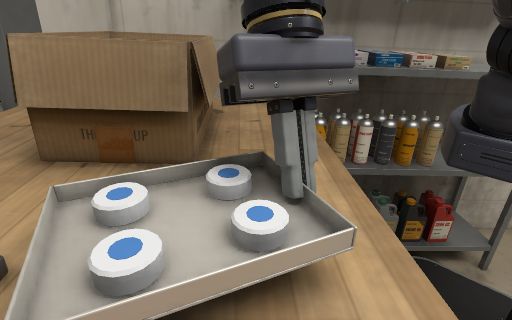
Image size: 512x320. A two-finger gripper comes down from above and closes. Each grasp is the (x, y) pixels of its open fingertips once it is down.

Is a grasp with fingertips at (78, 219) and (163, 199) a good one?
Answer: Yes

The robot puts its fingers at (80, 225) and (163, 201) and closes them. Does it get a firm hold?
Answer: Yes

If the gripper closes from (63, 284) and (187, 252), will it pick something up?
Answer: Yes

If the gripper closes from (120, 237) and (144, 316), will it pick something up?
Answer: No

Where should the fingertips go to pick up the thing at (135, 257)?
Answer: [[70, 286], [180, 250]]

